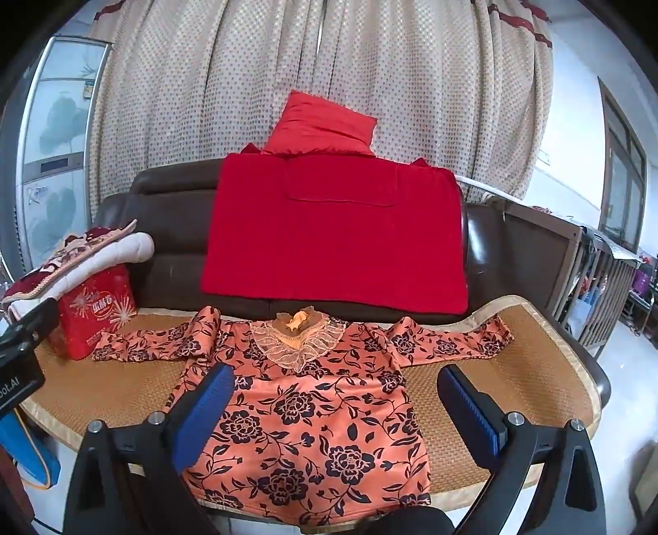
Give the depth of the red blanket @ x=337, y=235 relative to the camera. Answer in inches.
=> The camera is 30.5 in from the red blanket @ x=337, y=235.
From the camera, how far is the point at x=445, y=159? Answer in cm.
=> The depth is 115.2 cm.
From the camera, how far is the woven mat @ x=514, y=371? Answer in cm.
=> Roughly 53.0 cm.
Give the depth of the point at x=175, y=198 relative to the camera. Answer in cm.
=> 73.8 cm or so.
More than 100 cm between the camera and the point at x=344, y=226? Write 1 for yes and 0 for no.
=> 0
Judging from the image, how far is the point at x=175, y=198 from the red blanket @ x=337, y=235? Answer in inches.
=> Close to 23.3 in.
